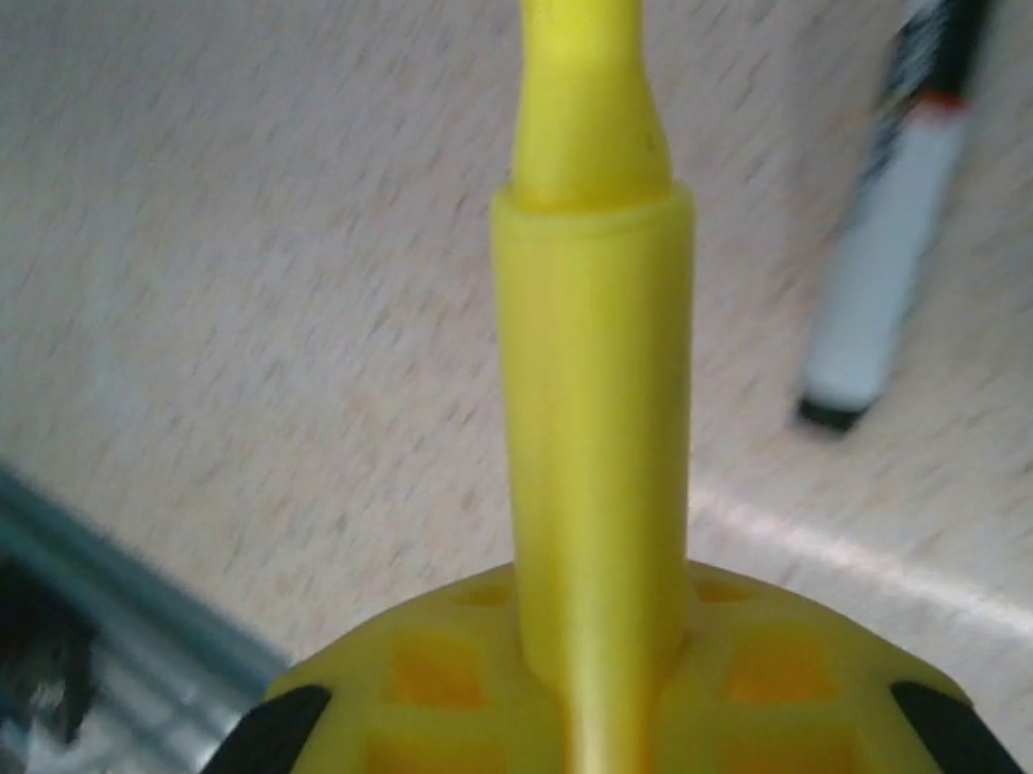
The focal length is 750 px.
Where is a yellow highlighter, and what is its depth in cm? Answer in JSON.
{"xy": [605, 653], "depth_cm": 6.0}
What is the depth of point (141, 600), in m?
0.327
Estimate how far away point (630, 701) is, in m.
0.060
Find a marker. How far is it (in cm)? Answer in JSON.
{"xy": [922, 112], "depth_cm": 13.3}
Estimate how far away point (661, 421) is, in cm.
5.7
